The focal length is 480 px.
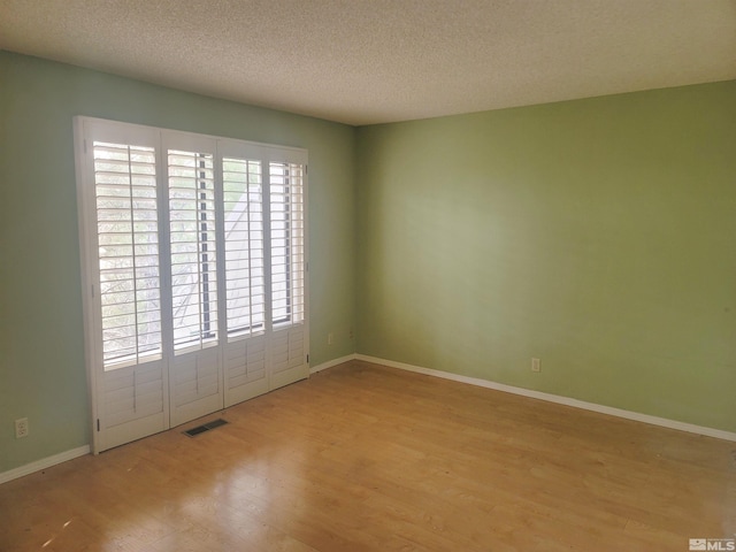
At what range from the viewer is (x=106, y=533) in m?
2.45

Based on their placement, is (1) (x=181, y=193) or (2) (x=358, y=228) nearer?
(1) (x=181, y=193)

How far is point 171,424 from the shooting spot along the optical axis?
368 centimetres

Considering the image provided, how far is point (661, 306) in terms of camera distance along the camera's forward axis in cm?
371

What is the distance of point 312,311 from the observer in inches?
195

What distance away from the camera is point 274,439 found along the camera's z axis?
3504 mm

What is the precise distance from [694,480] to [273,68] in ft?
12.1

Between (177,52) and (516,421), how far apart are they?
3507 millimetres

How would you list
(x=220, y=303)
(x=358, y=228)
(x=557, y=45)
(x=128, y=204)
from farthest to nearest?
(x=358, y=228)
(x=220, y=303)
(x=128, y=204)
(x=557, y=45)

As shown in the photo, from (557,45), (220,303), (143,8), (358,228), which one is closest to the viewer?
(143,8)

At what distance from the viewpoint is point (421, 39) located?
264 centimetres

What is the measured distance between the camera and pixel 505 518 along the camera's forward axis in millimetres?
2568

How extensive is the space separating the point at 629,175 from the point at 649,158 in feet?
0.58

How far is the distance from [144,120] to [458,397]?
3380 millimetres

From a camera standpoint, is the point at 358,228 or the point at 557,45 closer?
the point at 557,45

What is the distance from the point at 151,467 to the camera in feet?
10.2

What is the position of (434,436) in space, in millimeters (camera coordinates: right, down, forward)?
(486, 1180, 3564)

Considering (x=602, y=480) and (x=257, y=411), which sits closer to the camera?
(x=602, y=480)

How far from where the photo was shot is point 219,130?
3.95 meters

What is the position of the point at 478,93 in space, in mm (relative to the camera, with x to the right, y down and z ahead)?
(870, -1429, 3799)

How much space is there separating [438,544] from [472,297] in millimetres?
2626

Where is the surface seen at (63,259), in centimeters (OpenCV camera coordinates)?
(-195, -11, 311)

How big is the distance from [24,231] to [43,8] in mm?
1321
